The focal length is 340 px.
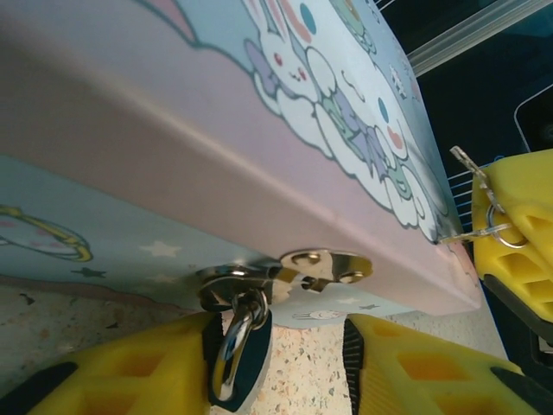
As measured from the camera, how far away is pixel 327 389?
0.15 m

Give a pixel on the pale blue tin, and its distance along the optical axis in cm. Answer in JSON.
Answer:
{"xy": [259, 130], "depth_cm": 4.2}

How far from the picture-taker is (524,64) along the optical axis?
590 mm

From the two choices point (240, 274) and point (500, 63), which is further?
point (500, 63)

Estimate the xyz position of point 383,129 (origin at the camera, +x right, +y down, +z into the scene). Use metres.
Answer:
(0.027, -0.020, 0.085)

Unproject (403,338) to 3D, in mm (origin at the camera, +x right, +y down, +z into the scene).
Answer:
(28, 29, 74)

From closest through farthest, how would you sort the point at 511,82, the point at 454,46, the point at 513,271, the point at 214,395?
the point at 214,395, the point at 513,271, the point at 511,82, the point at 454,46

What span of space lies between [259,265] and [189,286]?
2.5 centimetres

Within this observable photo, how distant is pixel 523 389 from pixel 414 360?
19 mm

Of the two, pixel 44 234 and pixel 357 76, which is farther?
pixel 357 76

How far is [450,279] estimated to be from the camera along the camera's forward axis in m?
0.09

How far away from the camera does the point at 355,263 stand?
63 mm

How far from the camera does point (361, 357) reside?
0.07 metres

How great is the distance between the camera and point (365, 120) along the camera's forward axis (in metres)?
0.07

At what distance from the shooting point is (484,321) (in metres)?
0.46

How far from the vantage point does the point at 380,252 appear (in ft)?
0.20

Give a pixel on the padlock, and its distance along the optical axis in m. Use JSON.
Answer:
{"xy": [245, 363], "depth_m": 0.082}

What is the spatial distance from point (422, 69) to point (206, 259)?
29.80 inches

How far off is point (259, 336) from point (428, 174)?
0.240ft

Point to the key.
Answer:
(460, 236)

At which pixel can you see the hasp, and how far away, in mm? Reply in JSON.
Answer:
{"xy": [324, 267], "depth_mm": 64}
